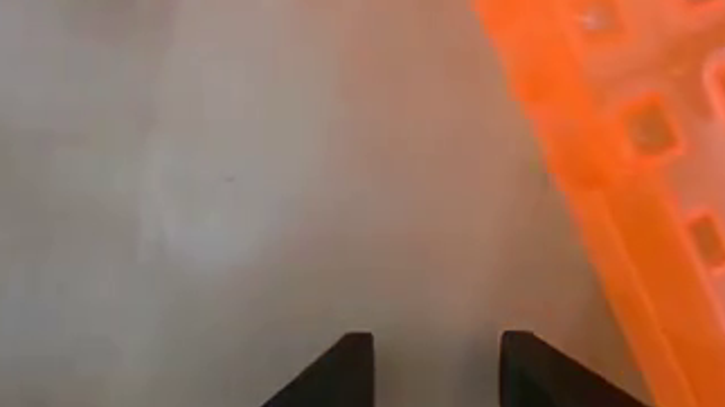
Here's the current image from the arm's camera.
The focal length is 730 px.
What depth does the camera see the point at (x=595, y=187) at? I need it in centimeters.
Roughly 10 cm
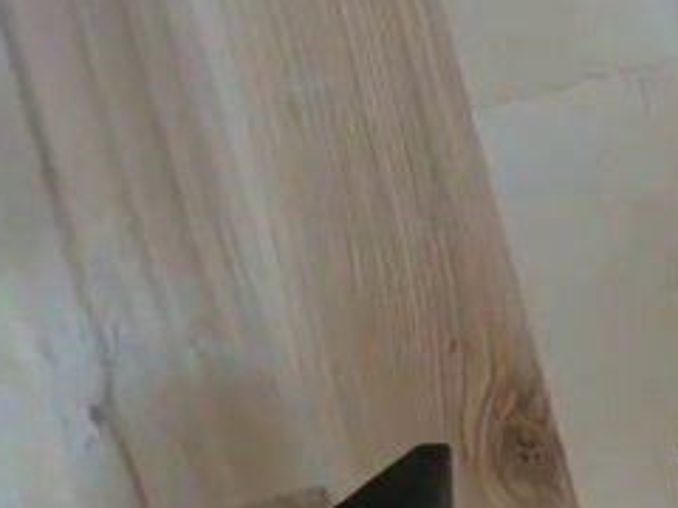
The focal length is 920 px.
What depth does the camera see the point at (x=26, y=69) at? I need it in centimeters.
Roughly 18 cm
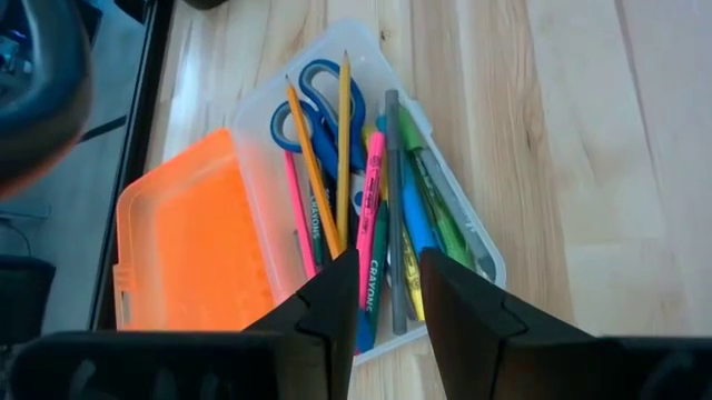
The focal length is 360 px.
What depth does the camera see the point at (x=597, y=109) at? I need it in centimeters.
Roughly 20 cm
